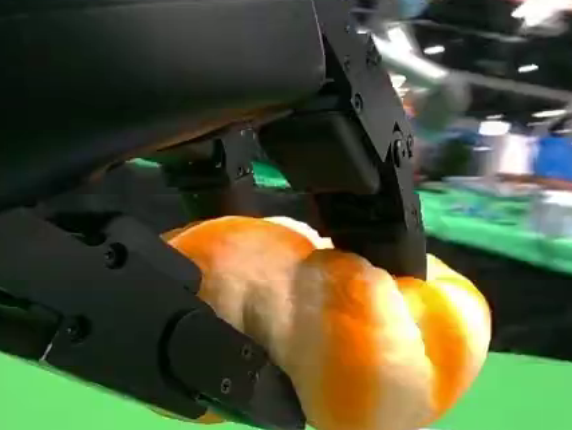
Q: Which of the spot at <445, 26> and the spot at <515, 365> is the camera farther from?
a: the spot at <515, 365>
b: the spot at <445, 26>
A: b
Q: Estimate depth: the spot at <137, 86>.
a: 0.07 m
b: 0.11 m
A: a
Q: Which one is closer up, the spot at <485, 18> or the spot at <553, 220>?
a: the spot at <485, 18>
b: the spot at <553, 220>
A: b
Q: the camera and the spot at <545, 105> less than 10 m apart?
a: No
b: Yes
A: b
